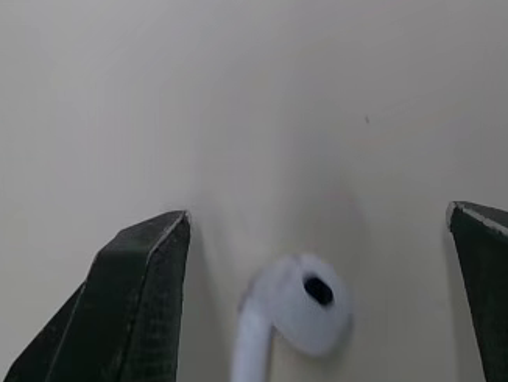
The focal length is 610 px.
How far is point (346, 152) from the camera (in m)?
0.105
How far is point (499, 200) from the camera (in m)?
0.106
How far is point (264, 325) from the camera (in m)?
0.102
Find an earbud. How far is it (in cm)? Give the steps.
Position in the image: (296, 297)
Opposite edges: (232, 368), (337, 274)
Span in the image = √((337 - 232)² + (368 - 274)²) = 141 px
Actual span ≈ 2.4 cm
Depth = focal length · actual span / span in the image = 610 · 2.4 / 141 = 10.4 cm
